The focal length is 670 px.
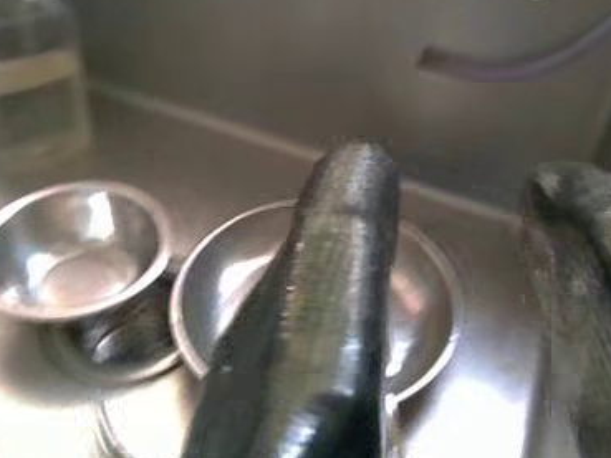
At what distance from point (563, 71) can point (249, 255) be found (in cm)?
25.3

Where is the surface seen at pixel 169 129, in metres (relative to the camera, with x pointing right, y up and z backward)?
(-0.120, 0.089, -0.597)

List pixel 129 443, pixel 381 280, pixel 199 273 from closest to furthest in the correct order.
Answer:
pixel 381 280 → pixel 129 443 → pixel 199 273

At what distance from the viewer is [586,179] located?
0.080 m

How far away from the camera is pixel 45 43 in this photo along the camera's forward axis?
0.498 m

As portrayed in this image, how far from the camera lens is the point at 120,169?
1.833 feet

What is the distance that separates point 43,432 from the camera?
0.395m

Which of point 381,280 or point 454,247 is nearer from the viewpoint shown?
point 381,280

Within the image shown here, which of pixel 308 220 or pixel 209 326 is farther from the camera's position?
pixel 209 326

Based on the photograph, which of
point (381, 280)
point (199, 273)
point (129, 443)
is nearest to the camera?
point (381, 280)

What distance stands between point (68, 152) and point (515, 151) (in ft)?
1.185

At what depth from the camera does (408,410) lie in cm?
40.7

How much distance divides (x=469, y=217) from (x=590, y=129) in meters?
0.122

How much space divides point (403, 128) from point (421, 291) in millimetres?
146

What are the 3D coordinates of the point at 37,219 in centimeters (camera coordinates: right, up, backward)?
(-18.4, 0.8, -47.8)

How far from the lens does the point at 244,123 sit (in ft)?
1.961

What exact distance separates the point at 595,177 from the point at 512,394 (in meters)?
0.362

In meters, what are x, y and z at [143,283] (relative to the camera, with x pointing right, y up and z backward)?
(-0.100, -0.033, -0.432)

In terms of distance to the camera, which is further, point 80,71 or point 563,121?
point 80,71

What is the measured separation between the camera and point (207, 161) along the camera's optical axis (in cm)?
56.9

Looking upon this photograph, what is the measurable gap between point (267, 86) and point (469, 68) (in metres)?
0.180

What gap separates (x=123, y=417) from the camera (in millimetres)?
404

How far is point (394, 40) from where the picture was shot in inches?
18.81
